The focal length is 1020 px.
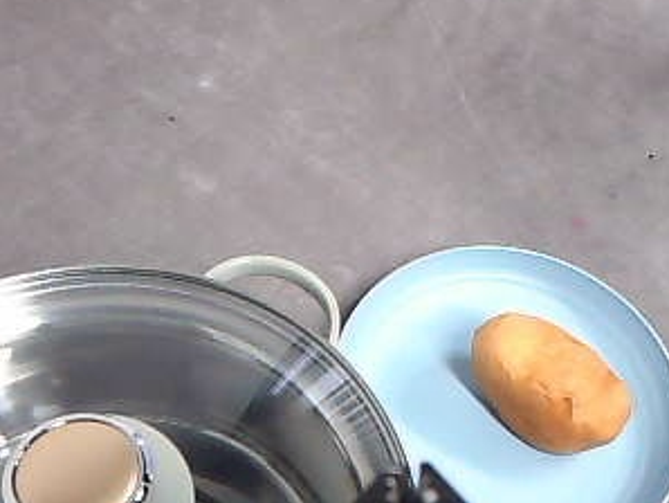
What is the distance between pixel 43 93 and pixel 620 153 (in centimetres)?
39.1

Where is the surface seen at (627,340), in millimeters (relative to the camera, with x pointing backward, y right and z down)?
(-600, 176, 53)

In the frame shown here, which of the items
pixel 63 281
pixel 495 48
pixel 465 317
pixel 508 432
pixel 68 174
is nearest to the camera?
pixel 63 281

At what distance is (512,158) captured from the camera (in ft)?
2.278

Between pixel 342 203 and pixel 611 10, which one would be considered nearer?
pixel 342 203

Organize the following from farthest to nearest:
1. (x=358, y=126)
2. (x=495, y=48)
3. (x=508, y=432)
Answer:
(x=495, y=48) → (x=358, y=126) → (x=508, y=432)

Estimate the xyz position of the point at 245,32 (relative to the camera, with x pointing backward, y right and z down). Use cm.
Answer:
(-74.2, -6.3, -15.6)

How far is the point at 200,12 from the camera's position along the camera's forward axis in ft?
2.464

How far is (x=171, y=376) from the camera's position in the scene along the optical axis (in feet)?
1.460

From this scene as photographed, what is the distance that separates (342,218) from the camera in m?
0.651

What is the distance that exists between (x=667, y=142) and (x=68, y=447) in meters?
0.514

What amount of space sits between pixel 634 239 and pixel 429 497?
576mm

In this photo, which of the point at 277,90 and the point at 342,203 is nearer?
the point at 342,203

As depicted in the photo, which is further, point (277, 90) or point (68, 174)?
point (277, 90)

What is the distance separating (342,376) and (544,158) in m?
0.325

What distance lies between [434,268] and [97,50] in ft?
0.934

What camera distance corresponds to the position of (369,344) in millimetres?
588

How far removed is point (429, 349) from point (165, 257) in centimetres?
16.9

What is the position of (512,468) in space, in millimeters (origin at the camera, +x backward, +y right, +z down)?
(-550, 98, 119)

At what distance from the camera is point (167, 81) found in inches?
27.79

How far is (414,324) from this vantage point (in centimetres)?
60.1

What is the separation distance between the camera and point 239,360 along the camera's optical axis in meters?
0.440

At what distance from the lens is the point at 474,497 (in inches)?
21.23
